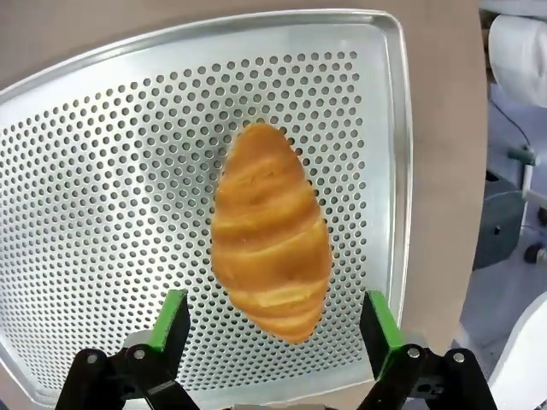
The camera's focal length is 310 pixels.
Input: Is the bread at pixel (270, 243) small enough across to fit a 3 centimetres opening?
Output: No
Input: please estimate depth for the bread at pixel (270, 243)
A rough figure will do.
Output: About 15 centimetres
